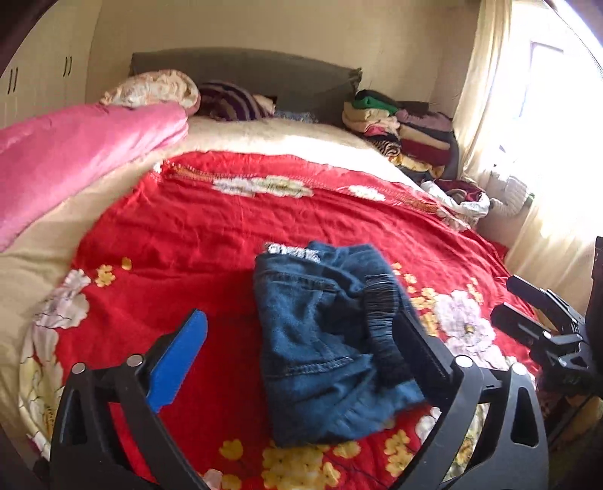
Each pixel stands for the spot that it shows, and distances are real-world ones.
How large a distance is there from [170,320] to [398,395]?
8.76 inches

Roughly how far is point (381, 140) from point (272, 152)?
112.5cm

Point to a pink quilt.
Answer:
(68, 158)

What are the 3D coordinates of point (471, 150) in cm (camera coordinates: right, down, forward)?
(133.1, -76.3, 131.1)

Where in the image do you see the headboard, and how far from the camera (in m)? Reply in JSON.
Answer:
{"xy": [234, 68], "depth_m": 1.444}

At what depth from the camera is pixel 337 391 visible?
0.440 feet

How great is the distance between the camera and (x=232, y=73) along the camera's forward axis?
1464 mm

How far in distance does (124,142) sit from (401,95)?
249.5cm

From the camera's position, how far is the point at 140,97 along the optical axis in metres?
0.67

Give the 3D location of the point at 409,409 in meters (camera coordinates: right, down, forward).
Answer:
(0.109, 0.160, 0.170)

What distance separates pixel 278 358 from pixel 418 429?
16.5 centimetres

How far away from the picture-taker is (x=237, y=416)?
0.470ft

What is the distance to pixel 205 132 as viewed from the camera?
2.923 ft

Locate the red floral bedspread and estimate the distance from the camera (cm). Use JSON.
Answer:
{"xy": [181, 225], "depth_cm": 29.2}

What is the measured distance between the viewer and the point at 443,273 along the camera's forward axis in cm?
36.0

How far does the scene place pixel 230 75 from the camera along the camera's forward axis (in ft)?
4.83

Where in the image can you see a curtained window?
(528, 112)

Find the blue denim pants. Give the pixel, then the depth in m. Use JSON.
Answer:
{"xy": [323, 339], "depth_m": 0.179}

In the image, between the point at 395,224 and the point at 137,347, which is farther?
the point at 395,224

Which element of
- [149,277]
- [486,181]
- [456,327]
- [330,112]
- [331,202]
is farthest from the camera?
[330,112]

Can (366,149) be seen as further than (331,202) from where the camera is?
Yes

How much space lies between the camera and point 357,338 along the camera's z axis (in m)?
0.18
